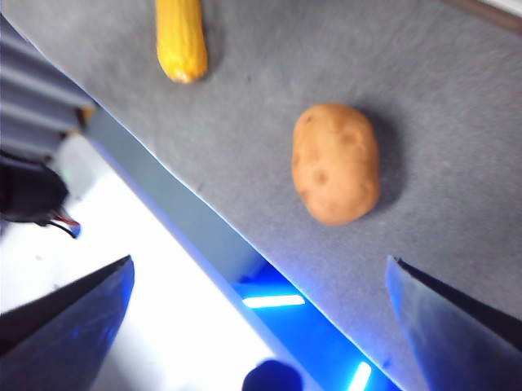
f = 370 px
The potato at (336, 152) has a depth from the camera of two hundred fifty millimetres.
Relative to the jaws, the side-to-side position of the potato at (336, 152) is forty-six millimetres right.
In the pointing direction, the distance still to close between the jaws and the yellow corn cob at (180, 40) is two hundred eighty millimetres.
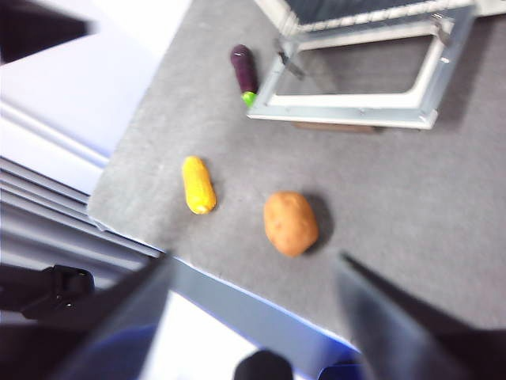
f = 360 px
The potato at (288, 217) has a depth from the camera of four hundred twenty-seven millimetres.
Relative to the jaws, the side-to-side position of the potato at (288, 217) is thirty-five millimetres right.
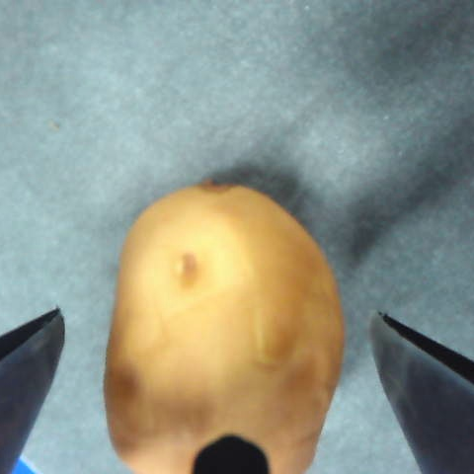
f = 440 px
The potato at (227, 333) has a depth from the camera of one hundred one millimetres.
